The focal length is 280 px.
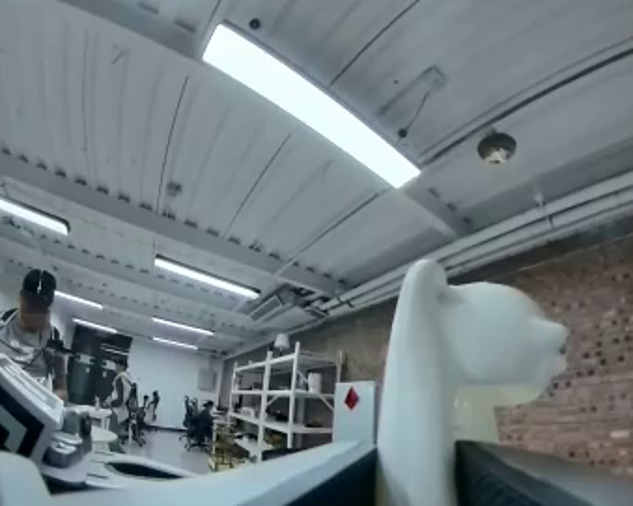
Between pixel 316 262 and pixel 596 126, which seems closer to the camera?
pixel 596 126

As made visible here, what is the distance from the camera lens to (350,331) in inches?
131.84

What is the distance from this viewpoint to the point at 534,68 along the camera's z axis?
1.035 metres

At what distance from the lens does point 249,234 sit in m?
2.934

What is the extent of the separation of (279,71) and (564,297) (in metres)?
2.056

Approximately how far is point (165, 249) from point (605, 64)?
412.4 centimetres

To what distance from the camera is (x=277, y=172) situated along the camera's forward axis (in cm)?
213.2

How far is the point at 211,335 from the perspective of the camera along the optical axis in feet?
17.705

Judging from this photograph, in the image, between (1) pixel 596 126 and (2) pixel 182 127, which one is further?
(2) pixel 182 127

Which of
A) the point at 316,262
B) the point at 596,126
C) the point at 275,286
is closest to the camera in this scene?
the point at 596,126

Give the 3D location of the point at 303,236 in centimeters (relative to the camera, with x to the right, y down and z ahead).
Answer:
(-12.7, -16.1, 281.9)

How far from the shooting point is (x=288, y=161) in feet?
6.638

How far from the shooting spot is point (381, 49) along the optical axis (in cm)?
124.4

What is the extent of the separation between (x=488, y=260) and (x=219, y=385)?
5.758 meters

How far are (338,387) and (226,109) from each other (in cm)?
212.8

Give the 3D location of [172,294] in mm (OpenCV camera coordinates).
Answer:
(-2133, 537, 4241)

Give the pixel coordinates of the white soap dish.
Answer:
(447,361)

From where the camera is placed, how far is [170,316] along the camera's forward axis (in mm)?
5142
